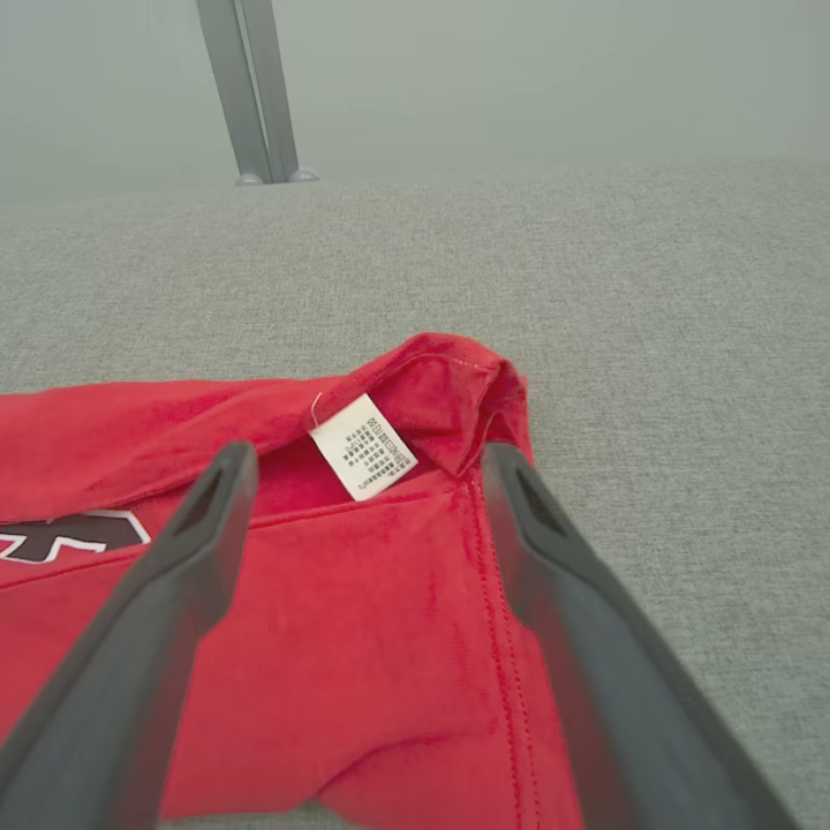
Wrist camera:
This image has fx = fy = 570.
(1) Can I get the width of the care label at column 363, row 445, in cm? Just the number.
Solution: 2.6
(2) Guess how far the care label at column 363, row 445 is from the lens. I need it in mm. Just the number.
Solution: 197
